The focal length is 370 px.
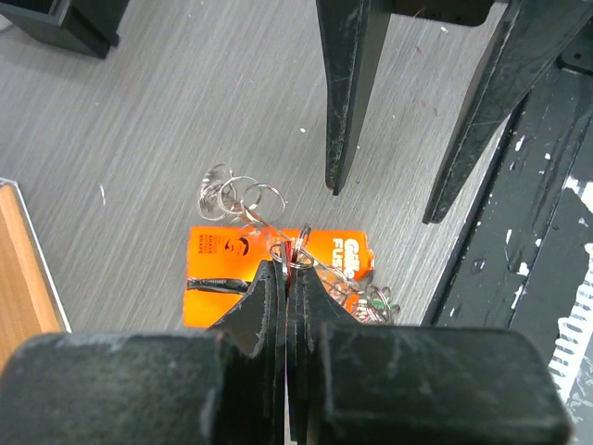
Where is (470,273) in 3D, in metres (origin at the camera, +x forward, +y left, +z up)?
(0.350, -0.167, -0.048)

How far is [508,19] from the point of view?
3.55 inches

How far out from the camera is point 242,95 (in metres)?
0.41

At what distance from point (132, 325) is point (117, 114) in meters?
0.24

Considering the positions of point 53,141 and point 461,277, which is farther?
point 53,141

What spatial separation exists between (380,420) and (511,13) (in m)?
0.10

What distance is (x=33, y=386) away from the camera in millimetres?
31

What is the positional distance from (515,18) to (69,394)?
0.11 meters

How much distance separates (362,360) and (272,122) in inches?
15.15

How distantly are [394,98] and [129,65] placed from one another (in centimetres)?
31.1

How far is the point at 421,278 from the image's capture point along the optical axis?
1.167 ft

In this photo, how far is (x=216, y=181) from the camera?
1.298 feet

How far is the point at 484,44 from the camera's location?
1.237ft

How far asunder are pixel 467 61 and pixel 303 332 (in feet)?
1.29

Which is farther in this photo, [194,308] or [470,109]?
[194,308]

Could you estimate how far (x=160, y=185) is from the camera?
1.323 feet

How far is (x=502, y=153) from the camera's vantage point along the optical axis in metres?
0.36

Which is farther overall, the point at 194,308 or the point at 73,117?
the point at 73,117

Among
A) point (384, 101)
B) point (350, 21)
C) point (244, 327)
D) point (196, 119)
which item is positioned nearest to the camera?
point (244, 327)

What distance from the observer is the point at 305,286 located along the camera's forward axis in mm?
111

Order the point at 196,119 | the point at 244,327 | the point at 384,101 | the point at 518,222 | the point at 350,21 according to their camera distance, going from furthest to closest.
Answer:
1. the point at 196,119
2. the point at 384,101
3. the point at 518,222
4. the point at 350,21
5. the point at 244,327

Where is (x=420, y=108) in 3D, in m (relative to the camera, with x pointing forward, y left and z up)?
(0.377, -0.128, 0.120)

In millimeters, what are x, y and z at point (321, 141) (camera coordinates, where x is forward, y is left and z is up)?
(386, -26, 88)
